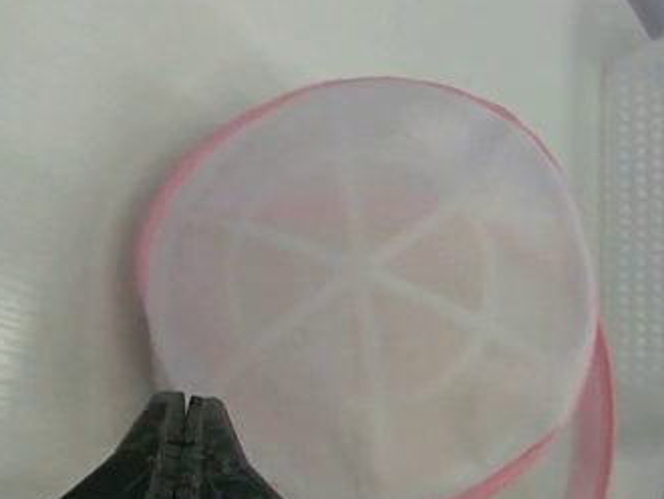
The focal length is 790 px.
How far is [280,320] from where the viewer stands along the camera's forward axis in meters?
0.258

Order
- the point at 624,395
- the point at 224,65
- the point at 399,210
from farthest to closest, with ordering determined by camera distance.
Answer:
the point at 624,395 → the point at 224,65 → the point at 399,210

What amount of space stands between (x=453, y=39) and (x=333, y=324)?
29.9cm

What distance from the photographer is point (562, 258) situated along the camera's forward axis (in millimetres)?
280

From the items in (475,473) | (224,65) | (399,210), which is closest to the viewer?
(475,473)

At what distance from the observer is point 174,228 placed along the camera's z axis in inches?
11.02

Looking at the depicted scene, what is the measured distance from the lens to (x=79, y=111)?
28.9 centimetres

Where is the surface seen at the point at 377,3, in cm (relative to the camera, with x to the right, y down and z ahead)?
(2.3, -13.1, 44.2)

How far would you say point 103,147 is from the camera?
296 millimetres

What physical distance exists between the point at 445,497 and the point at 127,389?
0.129 meters

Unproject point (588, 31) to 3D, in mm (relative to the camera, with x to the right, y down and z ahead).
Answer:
(198, -170, 670)

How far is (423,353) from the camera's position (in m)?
0.255

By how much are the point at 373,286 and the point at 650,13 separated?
0.614m

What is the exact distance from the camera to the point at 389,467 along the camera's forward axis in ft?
0.802

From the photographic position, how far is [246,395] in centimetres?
25.2

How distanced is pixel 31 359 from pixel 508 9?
1.377 ft

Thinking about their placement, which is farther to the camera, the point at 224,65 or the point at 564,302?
the point at 224,65

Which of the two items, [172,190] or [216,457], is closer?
[216,457]

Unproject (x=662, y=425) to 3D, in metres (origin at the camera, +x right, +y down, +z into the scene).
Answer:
(0.314, 0.170, 0.788)

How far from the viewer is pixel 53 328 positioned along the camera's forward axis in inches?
10.80

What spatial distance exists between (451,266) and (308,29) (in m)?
0.180

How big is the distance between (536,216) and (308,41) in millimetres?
168

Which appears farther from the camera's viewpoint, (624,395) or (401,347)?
(624,395)
